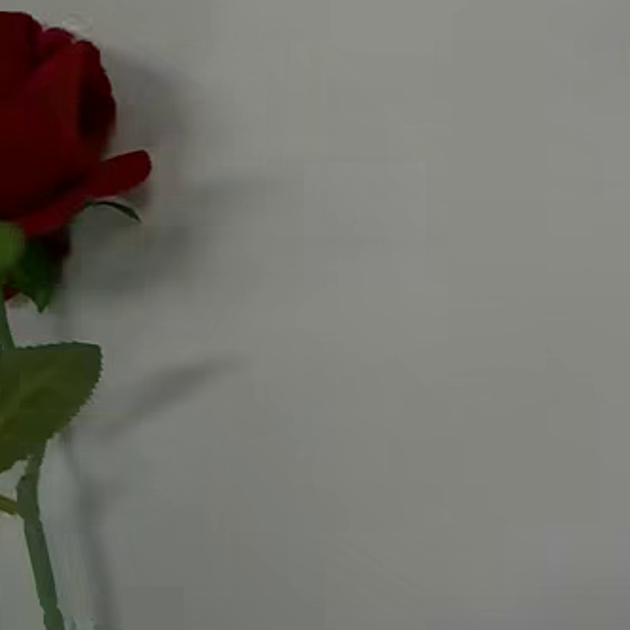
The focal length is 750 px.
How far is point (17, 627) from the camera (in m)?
0.261
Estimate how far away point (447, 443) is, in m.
0.218
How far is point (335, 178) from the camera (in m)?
0.217
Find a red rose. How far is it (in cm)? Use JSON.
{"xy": [21, 122], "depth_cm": 19.8}
